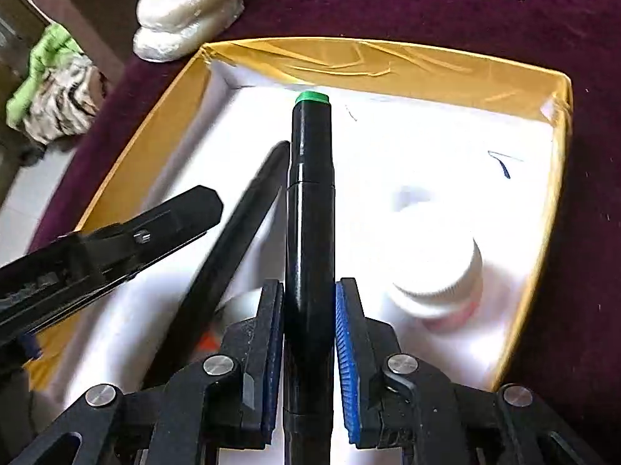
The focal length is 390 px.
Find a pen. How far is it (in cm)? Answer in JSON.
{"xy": [308, 323], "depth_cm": 10.8}
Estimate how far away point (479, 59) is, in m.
0.146
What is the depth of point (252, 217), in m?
0.192
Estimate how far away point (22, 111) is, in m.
1.708
